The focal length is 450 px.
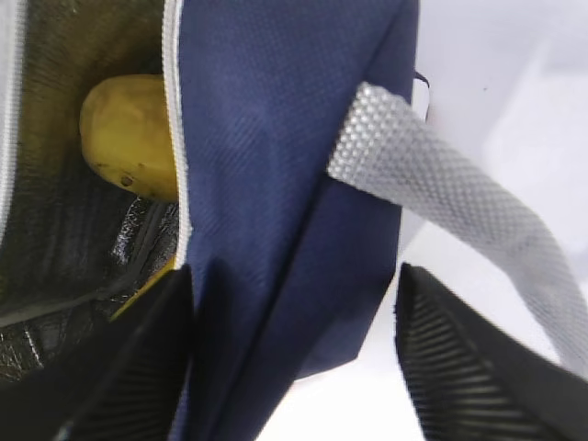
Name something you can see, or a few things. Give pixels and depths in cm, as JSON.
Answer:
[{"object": "pear", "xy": [124, 133], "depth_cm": 22.9}]

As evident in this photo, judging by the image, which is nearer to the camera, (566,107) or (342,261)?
(342,261)

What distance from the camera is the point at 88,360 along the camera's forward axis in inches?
3.01

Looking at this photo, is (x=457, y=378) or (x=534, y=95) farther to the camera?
(x=534, y=95)

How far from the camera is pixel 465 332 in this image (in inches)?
3.35

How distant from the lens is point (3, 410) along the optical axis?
0.062 m

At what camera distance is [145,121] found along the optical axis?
0.227m

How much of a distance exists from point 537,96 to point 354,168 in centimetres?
19.0

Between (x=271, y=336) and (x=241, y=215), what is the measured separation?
0.096 feet

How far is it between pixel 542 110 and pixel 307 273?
0.644 feet

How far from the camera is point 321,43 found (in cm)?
9.3

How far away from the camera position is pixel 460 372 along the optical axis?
80 mm

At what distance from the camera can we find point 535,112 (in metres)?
0.241

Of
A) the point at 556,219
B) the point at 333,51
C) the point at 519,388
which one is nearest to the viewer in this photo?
the point at 519,388

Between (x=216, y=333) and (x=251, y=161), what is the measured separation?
1.64 inches

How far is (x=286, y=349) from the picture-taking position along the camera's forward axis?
0.109 m

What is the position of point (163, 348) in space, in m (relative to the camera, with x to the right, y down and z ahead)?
(-0.028, 0.031, 0.097)

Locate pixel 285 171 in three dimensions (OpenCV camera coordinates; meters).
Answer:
(-0.002, -0.007, 0.098)
